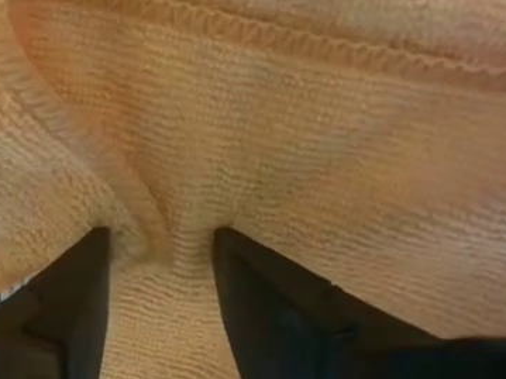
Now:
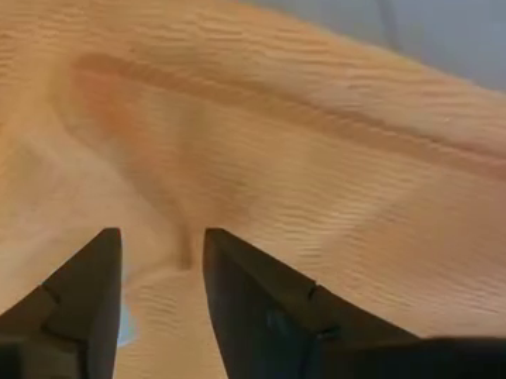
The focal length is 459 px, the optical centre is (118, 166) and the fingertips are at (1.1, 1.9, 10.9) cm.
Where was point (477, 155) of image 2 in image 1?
[462, 63]
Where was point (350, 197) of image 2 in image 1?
[310, 130]
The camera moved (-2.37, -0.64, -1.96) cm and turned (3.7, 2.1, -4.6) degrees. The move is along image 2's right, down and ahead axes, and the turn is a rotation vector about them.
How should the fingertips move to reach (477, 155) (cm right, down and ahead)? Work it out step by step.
Same point in image 1: (462, 63)
Lens distortion: small
Corrected for the turn = (462, 63) rotated by (-3.7, -2.1, 4.6) degrees = (439, 122)
Parallax in x = 439 - 477 = -38 px
Pixels from centre = 439 - 118 = 321 px
Depth = (focal length × move right - pixels from centre × move ahead) / parallax = (459 × (-2.37) - 321 × (-1.96)) / (-38) = (-1087.83 - (-629.16)) / (-38) = -458.67 / (-38) = 12.1 cm
Right of the camera = (x - centre x) × depth / focal length = (477 - 118) × 12.1 / 459 = 9.5 cm
Down from the camera = (y - centre y) × depth / focal length = (155 - 166) × 12.1 / 459 = -0.3 cm
Offset = (right, down, depth) - fingertips = (9.5, -0.3, 12.1) - (1.1, 1.9, 10.9) = (8.4, -2.2, 1.2) cm
Would the fingertips close on that exact spot? no
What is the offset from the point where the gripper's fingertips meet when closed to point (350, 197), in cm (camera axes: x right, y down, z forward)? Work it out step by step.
Same point in image 1: (310, 130)
Lens distortion: small
Corrected for the turn = (310, 130) rotated by (-3.7, -2.1, 4.6) degrees = (291, 175)
Parallax in x = 291 - 350 = -59 px
Pixels from centre = 291 - 118 = 173 px
Depth = (focal length × move right - pixels from centre × move ahead) / parallax = (459 × (-2.37) - 173 × (-1.96)) / (-59) = (-1087.83 - (-339.08)) / (-59) = -748.75 / (-59) = 12.7 cm
Right of the camera = (x - centre x) × depth / focal length = (350 - 118) × 12.7 / 459 = 6.4 cm
Down from the camera = (y - centre y) × depth / focal length = (197 - 166) × 12.7 / 459 = 0.9 cm
Offset = (right, down, depth) - fingertips = (6.4, 0.9, 12.7) - (1.1, 1.9, 10.9) = (5.3, -1.0, 1.8) cm
Would the fingertips close on that exact spot? no
